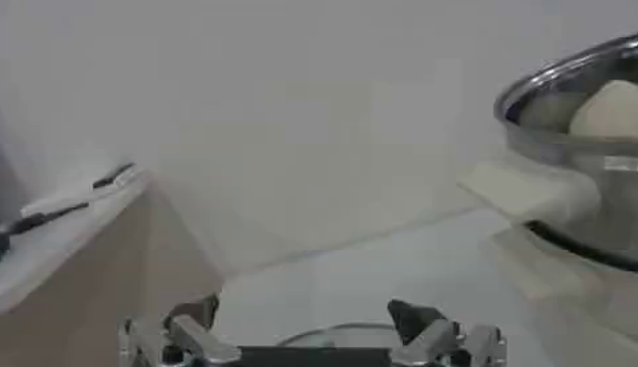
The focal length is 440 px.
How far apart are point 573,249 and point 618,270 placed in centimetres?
2.7

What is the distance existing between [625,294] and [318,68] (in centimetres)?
45.4

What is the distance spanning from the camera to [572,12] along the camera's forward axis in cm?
57.9

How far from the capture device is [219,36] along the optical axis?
0.60 meters

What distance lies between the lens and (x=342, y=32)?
596mm

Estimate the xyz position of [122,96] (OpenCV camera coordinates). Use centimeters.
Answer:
(-28.8, -12.8, 62.8)

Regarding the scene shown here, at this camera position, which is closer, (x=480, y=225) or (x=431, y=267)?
(x=431, y=267)

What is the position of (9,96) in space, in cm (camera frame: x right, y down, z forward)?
(-46.7, -13.2, 63.1)

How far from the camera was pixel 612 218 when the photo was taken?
23.9cm

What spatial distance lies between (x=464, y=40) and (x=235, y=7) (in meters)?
0.30

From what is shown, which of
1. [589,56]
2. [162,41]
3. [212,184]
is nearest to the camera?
[589,56]

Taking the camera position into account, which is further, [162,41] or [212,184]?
[212,184]

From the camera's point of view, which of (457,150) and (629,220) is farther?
(457,150)

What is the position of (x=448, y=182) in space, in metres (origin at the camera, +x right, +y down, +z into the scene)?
(0.186, 0.000, 0.650)

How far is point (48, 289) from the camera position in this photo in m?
0.72

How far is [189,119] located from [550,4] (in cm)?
49.9

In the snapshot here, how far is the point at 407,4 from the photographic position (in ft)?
1.92

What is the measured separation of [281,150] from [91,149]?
0.29 metres

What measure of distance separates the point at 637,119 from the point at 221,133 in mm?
481

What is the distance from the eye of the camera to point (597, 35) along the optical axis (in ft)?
1.93

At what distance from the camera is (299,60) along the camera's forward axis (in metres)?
0.61

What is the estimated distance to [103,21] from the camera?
1.970ft

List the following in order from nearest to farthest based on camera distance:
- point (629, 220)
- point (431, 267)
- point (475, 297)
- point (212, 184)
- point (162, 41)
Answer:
1. point (629, 220)
2. point (475, 297)
3. point (431, 267)
4. point (162, 41)
5. point (212, 184)
